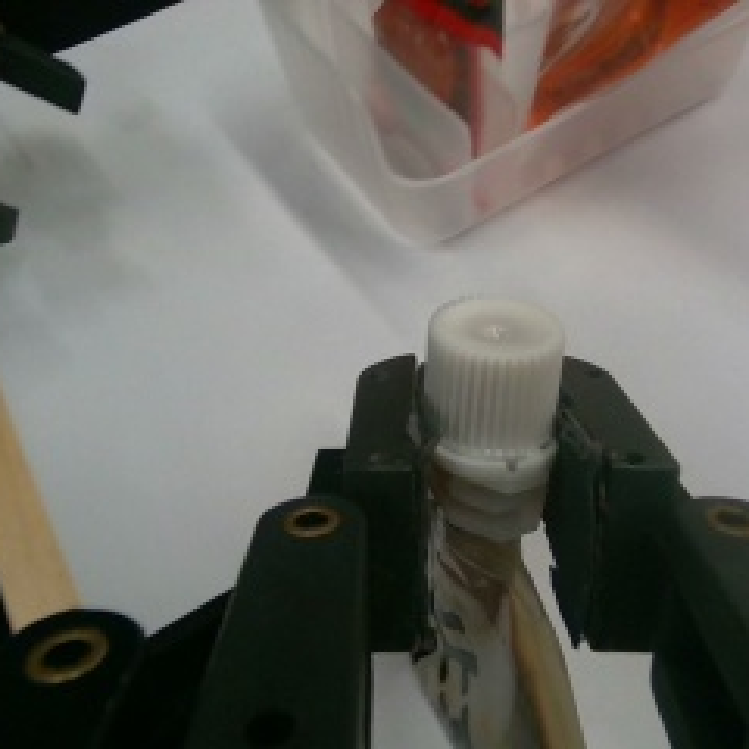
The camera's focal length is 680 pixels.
Actual length of the white ribbed screw cap, please.
About 0.024 m

Do you know how wide the white ribbed screw cap is?
About 0.017 m

